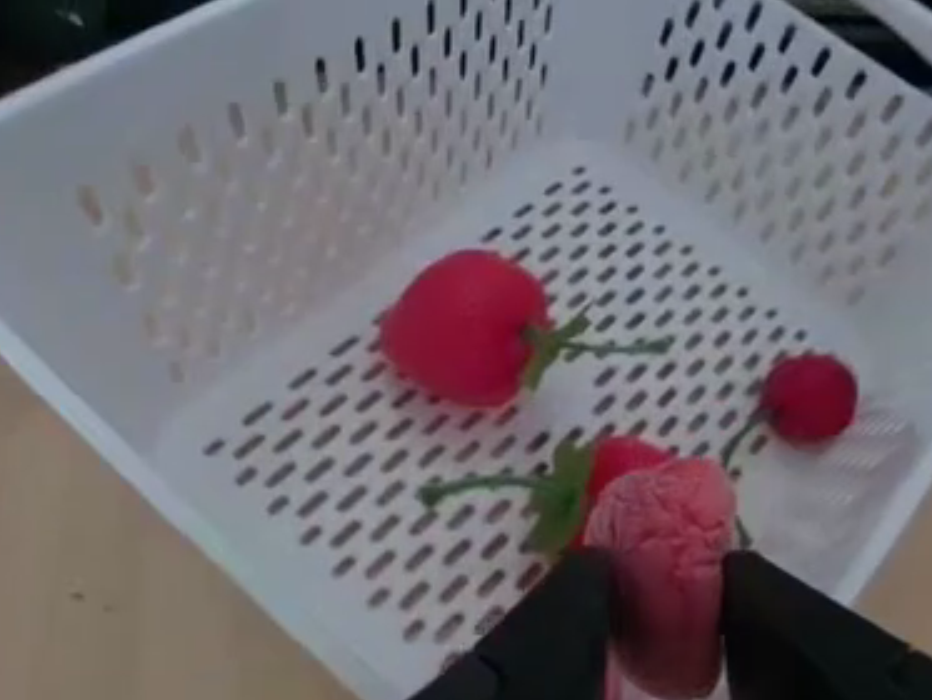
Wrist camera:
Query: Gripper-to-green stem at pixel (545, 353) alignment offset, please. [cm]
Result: 2.2 left, 0.7 up
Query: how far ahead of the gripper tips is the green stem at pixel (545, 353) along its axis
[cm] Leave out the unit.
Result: 11.3
